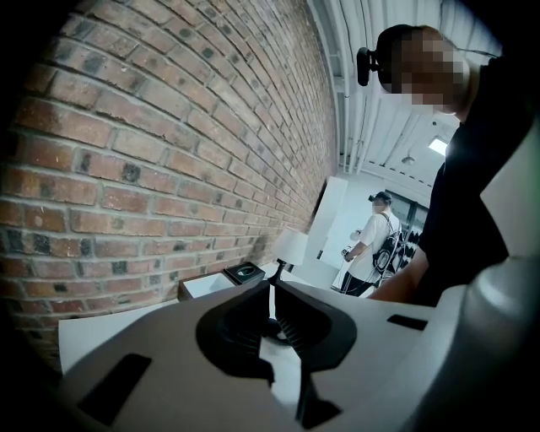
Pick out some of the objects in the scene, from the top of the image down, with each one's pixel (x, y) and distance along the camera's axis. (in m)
white table lamp: [289, 247]; 0.685 m
white box: [199, 287]; 0.394 m

